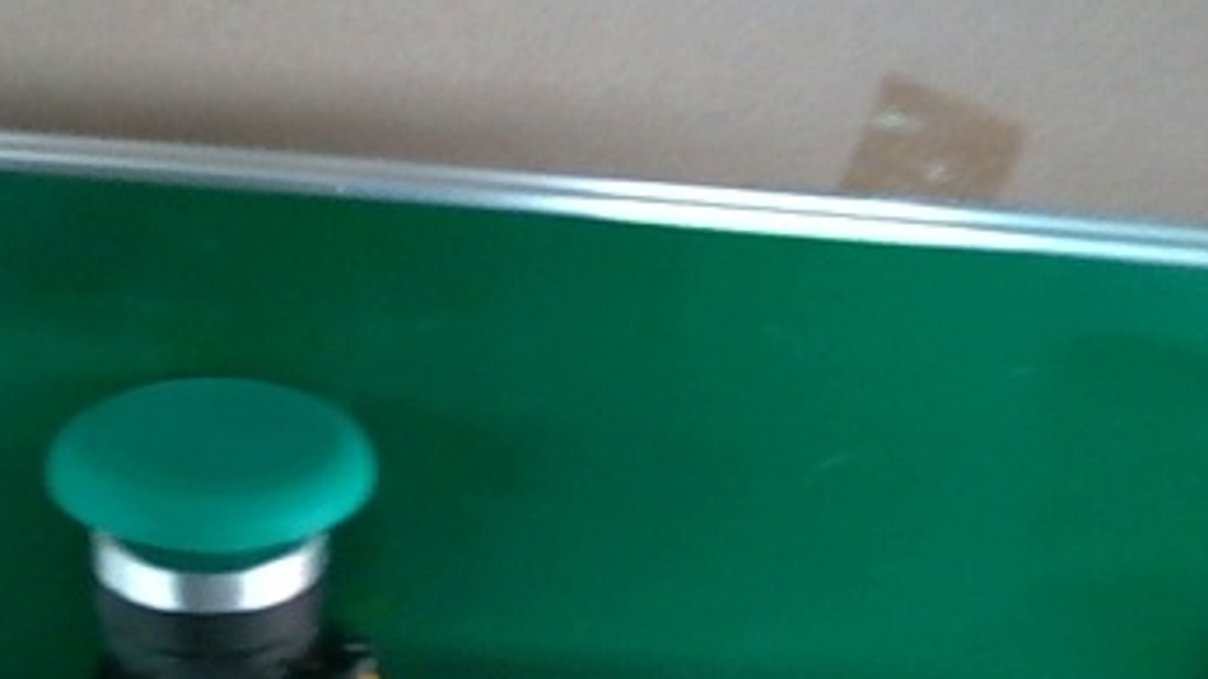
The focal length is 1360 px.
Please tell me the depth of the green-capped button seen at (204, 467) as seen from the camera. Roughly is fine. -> about 17 cm
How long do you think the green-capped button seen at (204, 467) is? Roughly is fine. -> about 4 cm
